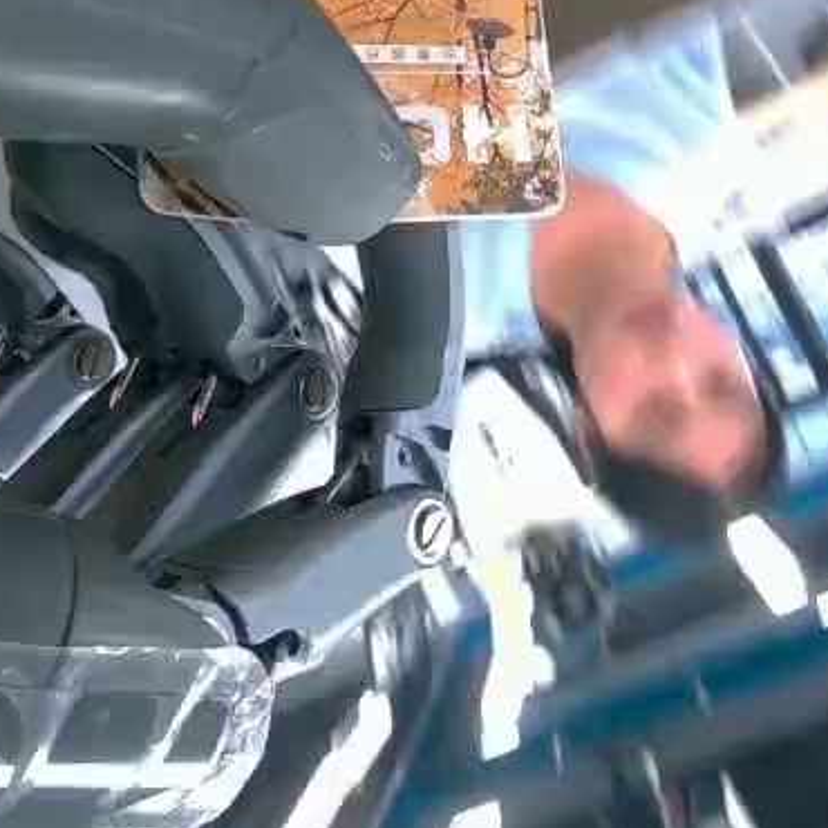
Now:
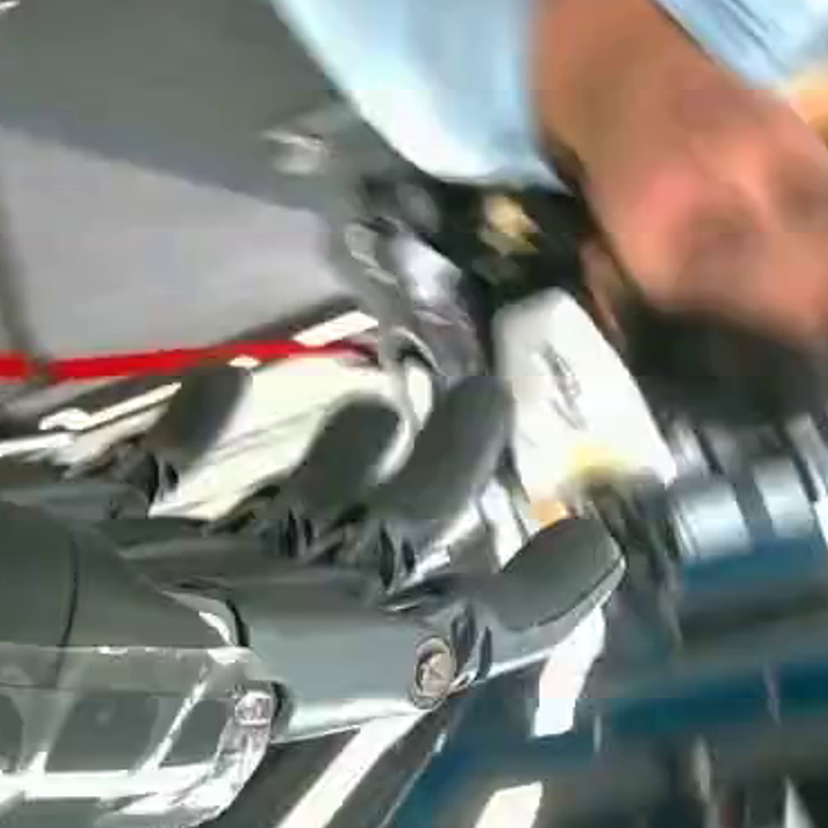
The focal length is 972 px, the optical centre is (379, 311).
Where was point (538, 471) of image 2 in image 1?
[484, 524]
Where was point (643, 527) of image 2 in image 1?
[575, 564]
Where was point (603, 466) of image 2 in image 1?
[538, 519]
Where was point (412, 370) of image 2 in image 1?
hidden
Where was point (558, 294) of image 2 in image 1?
[485, 367]
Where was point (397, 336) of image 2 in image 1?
hidden
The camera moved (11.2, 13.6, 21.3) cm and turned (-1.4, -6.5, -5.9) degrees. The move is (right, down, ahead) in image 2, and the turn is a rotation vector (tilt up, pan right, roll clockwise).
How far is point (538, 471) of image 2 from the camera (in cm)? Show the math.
Match in image 1: (484, 524)
Lens distortion: small
With the camera's turn undone = (484, 524) rotated by (1.4, 6.5, 5.9) degrees = (575, 518)
Parallax in y = 518 - 471 = 47 px
Pixels from centre = 518 - 311 = 207 px
Depth = (focal length * move down - pixels from centre * move ahead) / parallax = (972 * 13.6 - 207 * 21.3) / 47 = (13219.2 - 4409.1) / 47 = 8810.1 / 47 = 187.4 cm
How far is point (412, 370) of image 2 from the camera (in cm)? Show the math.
Match in image 1: hidden, so can't triangulate
Depth by eye ≈ 199.4 cm
